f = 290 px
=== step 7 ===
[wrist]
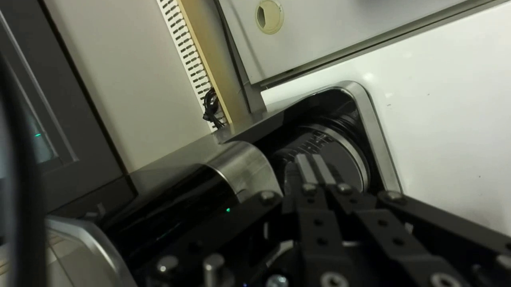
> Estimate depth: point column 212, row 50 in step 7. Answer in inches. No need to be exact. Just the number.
24
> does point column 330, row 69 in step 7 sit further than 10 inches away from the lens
yes
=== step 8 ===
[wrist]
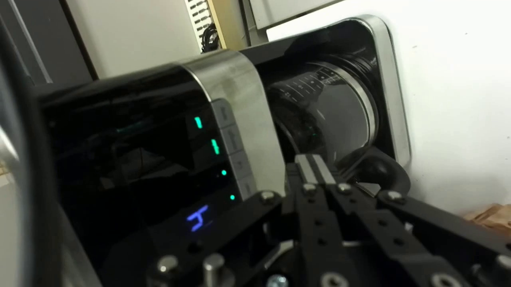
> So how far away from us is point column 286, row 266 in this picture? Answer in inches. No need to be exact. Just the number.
3
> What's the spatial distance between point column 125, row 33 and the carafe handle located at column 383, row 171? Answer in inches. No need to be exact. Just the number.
18
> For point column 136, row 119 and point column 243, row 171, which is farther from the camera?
point column 243, row 171
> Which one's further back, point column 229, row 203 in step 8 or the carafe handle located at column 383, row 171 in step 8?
carafe handle located at column 383, row 171 in step 8
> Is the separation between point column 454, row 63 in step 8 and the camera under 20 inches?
yes
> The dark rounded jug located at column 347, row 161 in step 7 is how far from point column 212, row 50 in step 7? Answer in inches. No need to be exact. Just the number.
15
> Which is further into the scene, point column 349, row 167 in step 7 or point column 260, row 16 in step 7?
point column 260, row 16 in step 7
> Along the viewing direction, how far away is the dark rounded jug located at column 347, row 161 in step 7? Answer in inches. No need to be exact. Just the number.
15
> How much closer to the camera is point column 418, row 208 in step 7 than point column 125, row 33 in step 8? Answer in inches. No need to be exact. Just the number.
15
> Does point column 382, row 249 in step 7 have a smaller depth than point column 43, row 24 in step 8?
yes
